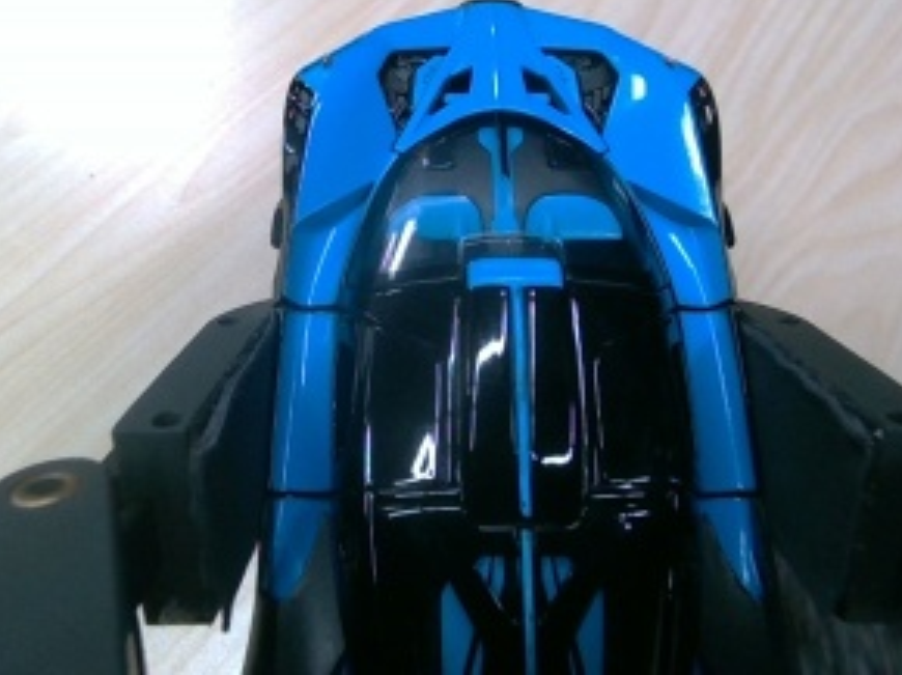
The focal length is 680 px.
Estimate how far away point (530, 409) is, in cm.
7.5
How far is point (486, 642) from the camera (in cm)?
7.3
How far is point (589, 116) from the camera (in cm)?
9.3
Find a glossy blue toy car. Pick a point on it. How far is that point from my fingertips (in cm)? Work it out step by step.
Where the fingertips would meet: pixel (493, 347), depth ≈ 11.4 cm
Glossy blue toy car: pixel (511, 533), depth ≈ 7.3 cm
Forward = object depth − fingertip depth = 7.3 − 11.4 = -4.1 cm
Right of the fingertips ≈ -0.1 cm
Down from the fingertips ≈ 1.8 cm
Distance = √(forward² + right² + down²) = √((-4.1)² + (-0.1)² + 1.8²) = 4.5 cm
